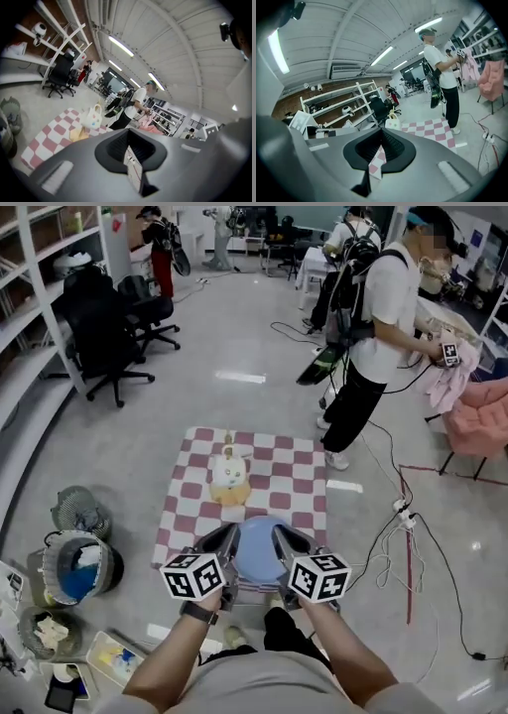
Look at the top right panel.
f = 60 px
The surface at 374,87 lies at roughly 303.1 cm from the camera.
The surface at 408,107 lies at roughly 273.2 cm from the camera.
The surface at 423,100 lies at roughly 246.3 cm from the camera.
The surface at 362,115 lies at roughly 255.7 cm from the camera.
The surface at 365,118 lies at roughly 207.0 cm from the camera.
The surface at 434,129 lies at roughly 38.4 cm from the camera.
